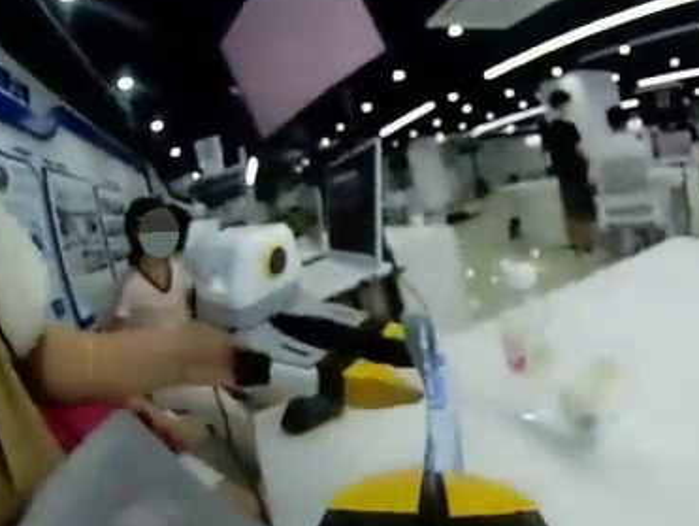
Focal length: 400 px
Prompt: camera to the spot at 492,393 longer than camera to the bottle @ 522,332?
Response: yep

Prompt: The spot at 526,174 is how far from the camera? Use a full sentence.
Response: In this image, the depth of the spot at 526,174 is roughly 4.75 m.

Prompt: What distance is the spot at 660,515 from the camera at? Use a full sentence.
Response: In this image, the depth of the spot at 660,515 is roughly 0.19 m.

Prompt: Say which is nearer to the lens: the spot at 534,170 or the spot at 415,487. Use a full sentence.
Response: Checking the spot at 534,170 against the spot at 415,487, the one with less depth is the spot at 415,487.

Prompt: How far is the spot at 434,251 from me, looking through this camera? Use a full sentence.
Response: From the lens, the spot at 434,251 is about 2.10 m away.

Prompt: How far does the spot at 656,23 lie from the point of view of this shot? Use a full sentence.
Response: From where the picture was taken, the spot at 656,23 is about 3.09 m away.

